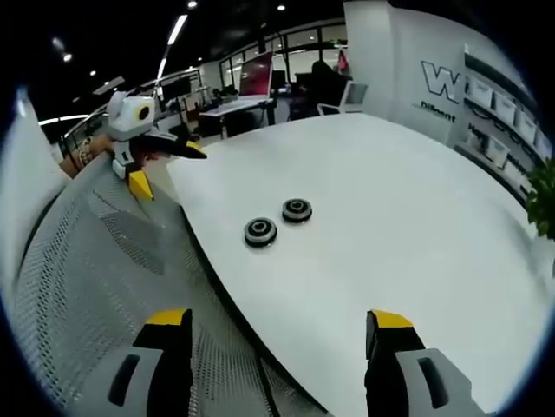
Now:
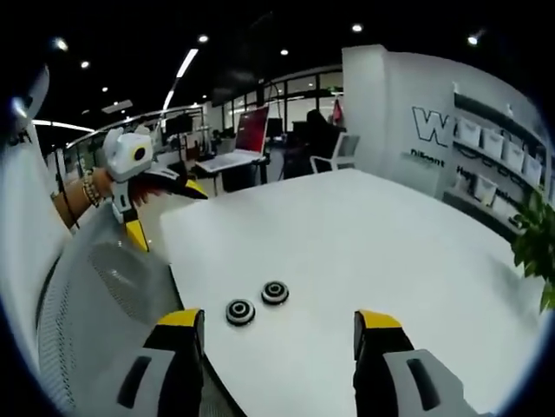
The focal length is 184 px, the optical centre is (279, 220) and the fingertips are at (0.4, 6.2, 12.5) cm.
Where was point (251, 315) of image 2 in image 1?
[273, 233]
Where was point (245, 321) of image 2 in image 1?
[266, 240]
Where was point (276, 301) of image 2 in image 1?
[298, 219]
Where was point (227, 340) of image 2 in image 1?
[246, 264]
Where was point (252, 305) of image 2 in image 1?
[273, 223]
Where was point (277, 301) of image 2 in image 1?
[300, 219]
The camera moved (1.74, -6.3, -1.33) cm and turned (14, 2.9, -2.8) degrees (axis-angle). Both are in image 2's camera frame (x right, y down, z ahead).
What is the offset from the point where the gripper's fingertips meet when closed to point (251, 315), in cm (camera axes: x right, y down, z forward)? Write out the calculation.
Match in image 1: (273, 233)
Lens distortion: too large to triangulate
Depth ≈ 24.0 cm
Right of the camera ≈ -4.1 cm
Down from the camera ≈ 13.6 cm
From the fingertips = (right, down, depth) − fingertips = (-4.1, 13.6, 24.0) − (0.4, 6.2, 12.5) = (-4.5, 7.4, 11.5) cm
Between the fingers? no
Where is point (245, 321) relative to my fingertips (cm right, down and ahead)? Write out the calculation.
Match in image 1: (266, 240)
Lens distortion: too large to triangulate
Depth ≈ 23.2 cm
Right of the camera ≈ -4.8 cm
Down from the camera ≈ 14.3 cm
From the fingertips = (right, down, depth) − fingertips = (-4.8, 14.3, 23.2) − (0.4, 6.2, 12.5) = (-5.2, 8.1, 10.7) cm
Between the fingers? no
